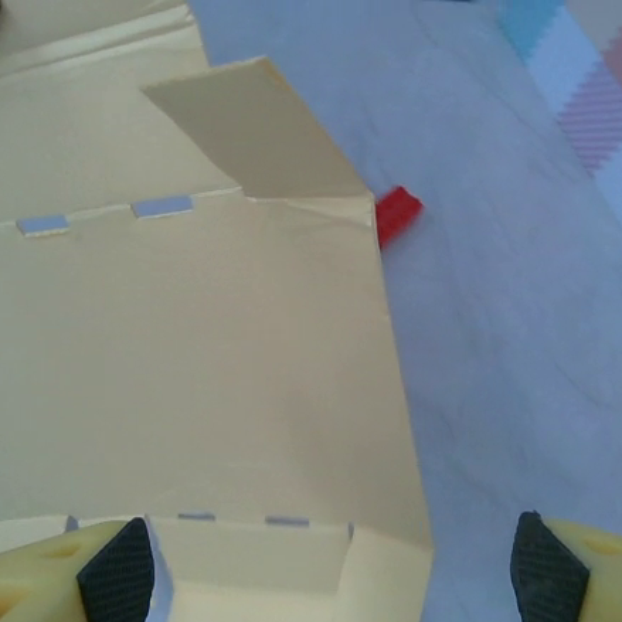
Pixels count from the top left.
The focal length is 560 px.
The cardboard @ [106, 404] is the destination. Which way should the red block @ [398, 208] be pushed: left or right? Left.
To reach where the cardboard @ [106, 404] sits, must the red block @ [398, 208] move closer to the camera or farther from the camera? Closer.
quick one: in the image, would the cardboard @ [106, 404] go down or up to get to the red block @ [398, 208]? Up.
